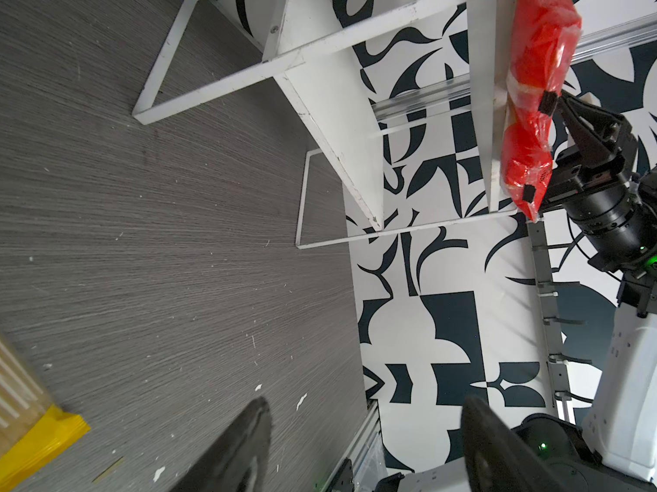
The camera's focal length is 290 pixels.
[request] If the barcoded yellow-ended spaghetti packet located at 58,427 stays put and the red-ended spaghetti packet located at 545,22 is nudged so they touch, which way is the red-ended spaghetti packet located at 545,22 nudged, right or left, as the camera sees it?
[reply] left
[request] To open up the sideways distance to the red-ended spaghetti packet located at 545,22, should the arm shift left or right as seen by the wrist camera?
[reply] left
